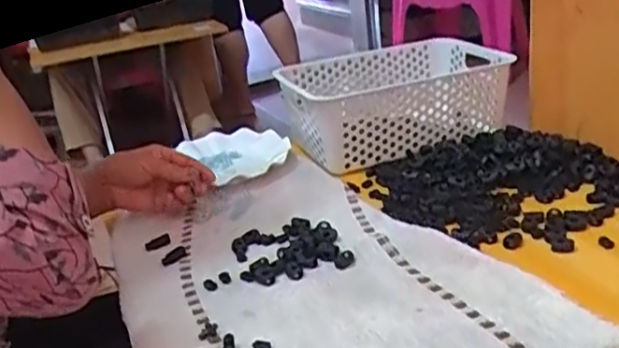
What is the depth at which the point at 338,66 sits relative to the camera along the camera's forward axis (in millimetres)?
960

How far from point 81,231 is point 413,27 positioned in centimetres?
243.2

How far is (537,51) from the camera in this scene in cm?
83.0

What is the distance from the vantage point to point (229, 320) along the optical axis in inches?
23.03

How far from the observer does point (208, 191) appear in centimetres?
81.8

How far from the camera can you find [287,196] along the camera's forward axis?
0.814 m

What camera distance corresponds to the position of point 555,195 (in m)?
0.738

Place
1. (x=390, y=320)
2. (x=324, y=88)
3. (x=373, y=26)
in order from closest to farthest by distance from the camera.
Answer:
(x=390, y=320), (x=324, y=88), (x=373, y=26)

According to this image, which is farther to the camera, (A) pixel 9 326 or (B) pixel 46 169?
(A) pixel 9 326

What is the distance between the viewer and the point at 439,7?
111.59 inches

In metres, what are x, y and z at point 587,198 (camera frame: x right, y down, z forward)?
(0.304, 0.027, 0.714)

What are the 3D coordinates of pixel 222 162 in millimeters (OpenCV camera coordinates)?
(-122, -16, 915)

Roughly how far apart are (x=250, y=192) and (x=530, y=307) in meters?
0.399

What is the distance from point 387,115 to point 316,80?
146 millimetres

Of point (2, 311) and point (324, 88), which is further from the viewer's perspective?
point (324, 88)

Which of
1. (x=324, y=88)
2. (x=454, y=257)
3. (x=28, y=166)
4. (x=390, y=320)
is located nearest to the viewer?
(x=28, y=166)

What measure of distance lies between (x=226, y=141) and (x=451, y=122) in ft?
1.062

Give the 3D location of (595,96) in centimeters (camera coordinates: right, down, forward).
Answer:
(36.5, -9.9, 83.6)

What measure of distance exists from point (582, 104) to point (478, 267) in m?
0.340

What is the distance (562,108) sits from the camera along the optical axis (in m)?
0.838

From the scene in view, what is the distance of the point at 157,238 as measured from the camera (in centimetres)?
72.4

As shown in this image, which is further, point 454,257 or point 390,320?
point 454,257

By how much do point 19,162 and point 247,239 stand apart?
30.2 cm
